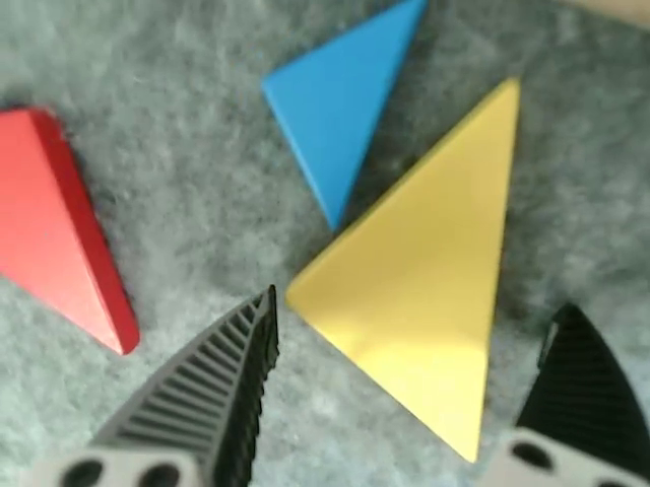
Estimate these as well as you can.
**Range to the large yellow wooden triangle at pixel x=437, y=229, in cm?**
Somewhere near 9.5 cm.

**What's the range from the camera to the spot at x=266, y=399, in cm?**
Estimated at 12.9 cm.

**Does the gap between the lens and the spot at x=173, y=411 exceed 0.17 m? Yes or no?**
no

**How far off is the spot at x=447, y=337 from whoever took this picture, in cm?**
Maybe 10.5 cm.

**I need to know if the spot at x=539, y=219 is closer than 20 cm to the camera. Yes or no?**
yes

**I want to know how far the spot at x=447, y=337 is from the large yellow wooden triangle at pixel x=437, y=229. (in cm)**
I get 2.7 cm.

